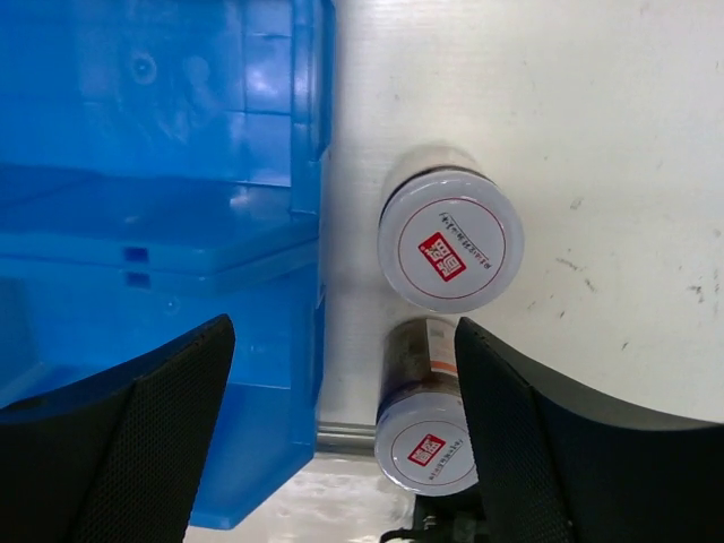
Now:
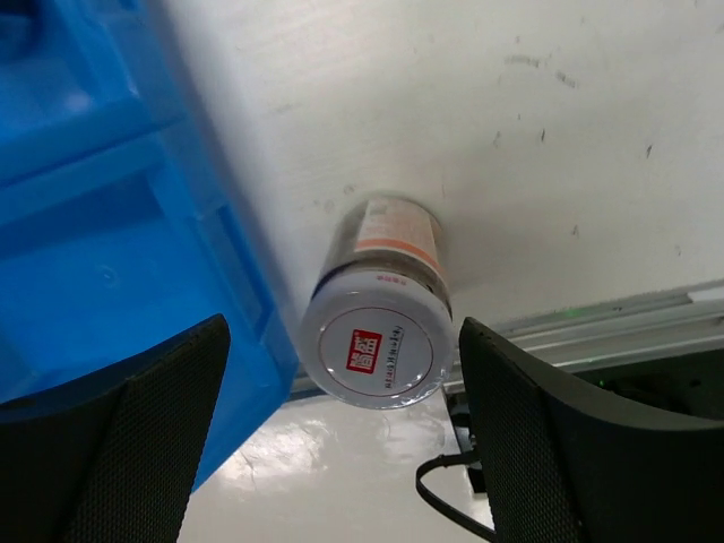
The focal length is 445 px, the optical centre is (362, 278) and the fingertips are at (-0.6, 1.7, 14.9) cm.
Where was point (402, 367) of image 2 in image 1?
[448, 466]
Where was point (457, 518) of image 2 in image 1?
out of view
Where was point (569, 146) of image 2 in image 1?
[576, 326]
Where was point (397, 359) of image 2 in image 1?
[448, 461]
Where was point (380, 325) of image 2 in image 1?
[448, 435]
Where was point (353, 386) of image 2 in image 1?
[405, 472]
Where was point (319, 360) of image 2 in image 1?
[390, 451]
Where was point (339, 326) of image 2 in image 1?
[417, 430]
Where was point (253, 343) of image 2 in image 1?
[307, 408]
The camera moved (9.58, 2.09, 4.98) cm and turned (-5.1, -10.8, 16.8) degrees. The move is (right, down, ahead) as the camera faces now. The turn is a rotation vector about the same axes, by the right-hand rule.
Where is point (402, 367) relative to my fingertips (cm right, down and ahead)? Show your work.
Match in image 1: (448, 466)
Lens distortion: small
With the camera's turn undone = (448, 466) rotated by (5.1, 10.8, -16.8) degrees = (582, 386)
Parallax in x = 582 − 402 = 180 px
Pixels from centre = 582 − 362 = 220 px
Depth = (focal length × move right − pixels from centre × move ahead) / parallax = (445 × 9.58 − 220 × 4.98) / 180 = (4263.1 − 1095.6) / 180 = 3167.5 / 180 = 17.6 cm
Right of the camera = (x − centre x) × depth / focal length = (402 − 362) × 17.6 / 445 = 1.6 cm
Down from the camera = (y − centre y) × depth / focal length = (367 − 278) × 17.6 / 445 = 3.5 cm
From the fingertips = (right, down, depth) − fingertips = (1.6, 3.5, 17.6) − (-0.6, 1.7, 14.9) = (2.2, 1.8, 2.7) cm
If I closed now, would that point be between the fingertips? no
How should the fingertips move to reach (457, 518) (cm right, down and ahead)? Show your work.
Match in image 1: out of view, so can't triangulate
Depth by eye ≈ 26.7 cm
Right of the camera ≈ 5.8 cm
Down from the camera ≈ 14.6 cm
From the fingertips = (right, down, depth) − fingertips = (5.8, 14.6, 26.7) − (-0.6, 1.7, 14.9) = (6.4, 12.9, 11.8) cm
If I closed now, would that point be between the fingertips? no
